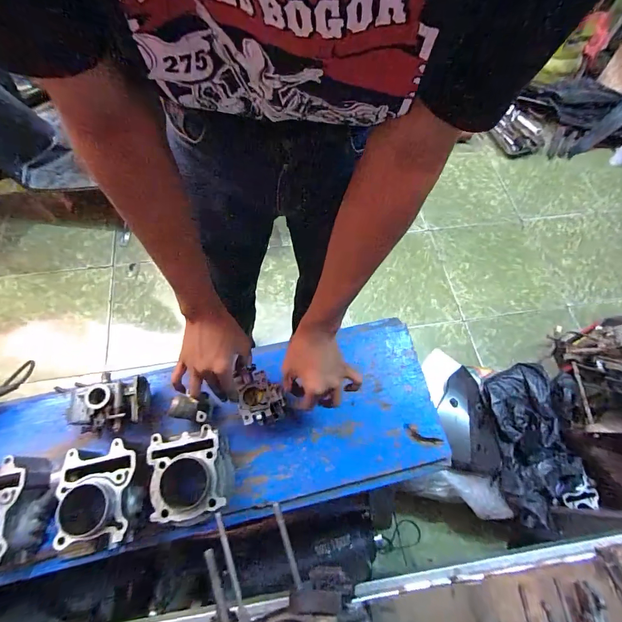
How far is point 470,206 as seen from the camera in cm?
148.9

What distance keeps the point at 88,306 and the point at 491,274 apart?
1.43 m

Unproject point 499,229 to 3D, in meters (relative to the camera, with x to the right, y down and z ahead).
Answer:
(0.750, -0.325, 1.420)

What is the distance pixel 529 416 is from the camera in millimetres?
858

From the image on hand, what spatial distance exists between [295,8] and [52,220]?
1.51 meters

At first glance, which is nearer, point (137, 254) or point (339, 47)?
point (339, 47)

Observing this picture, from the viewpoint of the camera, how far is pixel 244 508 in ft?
1.82

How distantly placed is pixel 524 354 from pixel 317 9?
4.043 ft

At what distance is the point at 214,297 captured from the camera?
1.611ft

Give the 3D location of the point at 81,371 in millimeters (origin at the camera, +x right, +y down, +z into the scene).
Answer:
(-711, 189, 1106)

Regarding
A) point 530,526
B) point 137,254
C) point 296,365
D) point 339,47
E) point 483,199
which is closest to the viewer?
point 339,47

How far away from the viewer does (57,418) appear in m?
0.59

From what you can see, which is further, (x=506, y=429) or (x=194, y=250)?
(x=506, y=429)

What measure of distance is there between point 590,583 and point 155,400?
69.1cm

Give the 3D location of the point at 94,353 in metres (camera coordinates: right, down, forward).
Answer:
(-0.687, 0.133, 1.129)

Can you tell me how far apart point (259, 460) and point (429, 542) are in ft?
2.04

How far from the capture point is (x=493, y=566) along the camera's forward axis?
531 millimetres

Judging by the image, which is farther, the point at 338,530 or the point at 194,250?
the point at 338,530

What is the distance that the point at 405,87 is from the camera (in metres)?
0.22

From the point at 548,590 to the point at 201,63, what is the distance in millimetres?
740

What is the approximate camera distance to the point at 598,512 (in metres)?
0.87

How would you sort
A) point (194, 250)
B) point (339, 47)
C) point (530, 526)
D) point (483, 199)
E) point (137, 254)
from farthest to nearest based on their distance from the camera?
1. point (483, 199)
2. point (137, 254)
3. point (530, 526)
4. point (194, 250)
5. point (339, 47)

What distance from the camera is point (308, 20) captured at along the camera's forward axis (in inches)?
7.33
